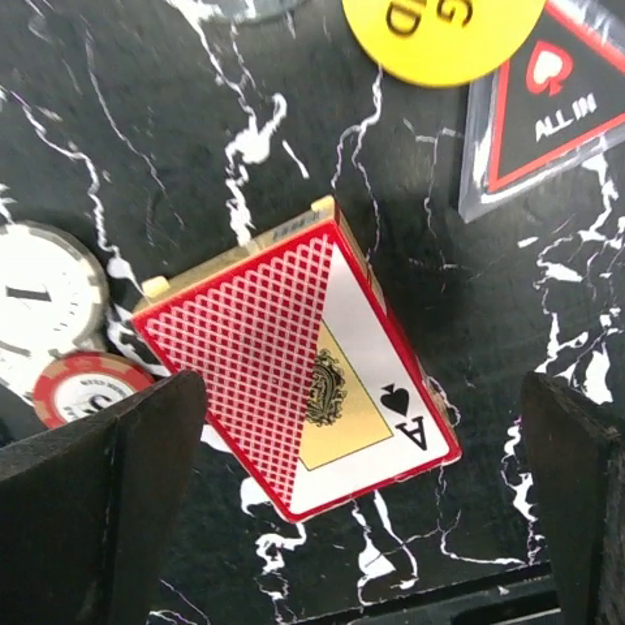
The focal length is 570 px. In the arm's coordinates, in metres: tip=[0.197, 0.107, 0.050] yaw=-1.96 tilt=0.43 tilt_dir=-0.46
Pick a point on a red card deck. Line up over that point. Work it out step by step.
Red card deck: pixel (293, 378)
Spot straight below the gripper: (359, 351)
Error right in the image ≈ -0.020 m
Error up in the image ≈ -0.008 m
Image right, in the arm's axes = (cos(yaw), sin(yaw)) = (cos(-1.96), sin(-1.96)) = (-0.379, -0.925)
Image up, in the arm's axes = (-sin(yaw), cos(yaw)) = (0.925, -0.379)
Move = error right × image right + error up × image up = -0.020 × (-0.379, -0.925) + (-0.008) × (0.925, -0.379) = (0.000, 0.022) m
Goal = tip + move = (0.197, 0.107) + (0.000, 0.022) = (0.197, 0.129) m
Length of the move = √(0.000² + 0.022²) = 0.022 m
Lined up already (within 0.02 m)? 0.022 ≥ 0.02, so no
